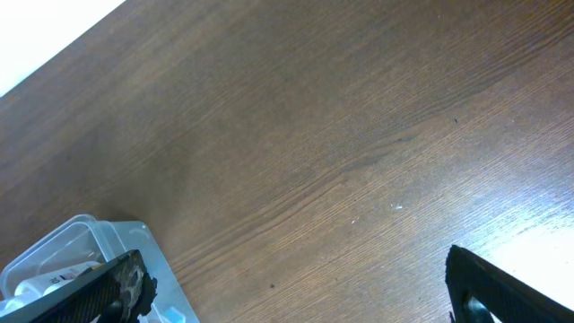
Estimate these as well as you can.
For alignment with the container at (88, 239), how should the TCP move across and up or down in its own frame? 224 millimetres to the left / 146 millimetres down.
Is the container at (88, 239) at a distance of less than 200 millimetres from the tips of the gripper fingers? No.
